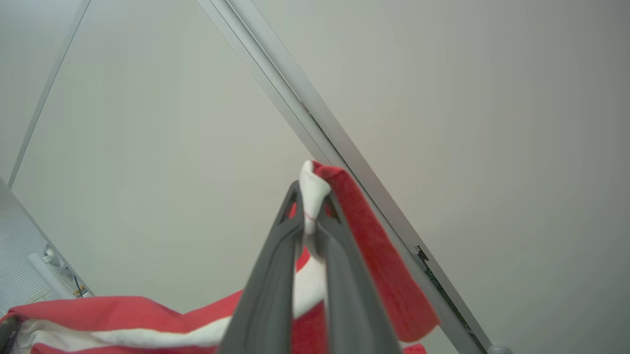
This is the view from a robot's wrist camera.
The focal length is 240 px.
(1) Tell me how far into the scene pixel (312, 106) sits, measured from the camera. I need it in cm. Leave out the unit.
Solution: 39.5
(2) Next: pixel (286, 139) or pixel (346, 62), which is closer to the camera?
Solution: pixel (346, 62)
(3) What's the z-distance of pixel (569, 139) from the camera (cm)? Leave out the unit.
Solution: 31.3
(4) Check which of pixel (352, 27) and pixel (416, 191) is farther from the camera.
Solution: pixel (416, 191)
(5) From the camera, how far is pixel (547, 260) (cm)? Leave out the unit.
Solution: 36.9
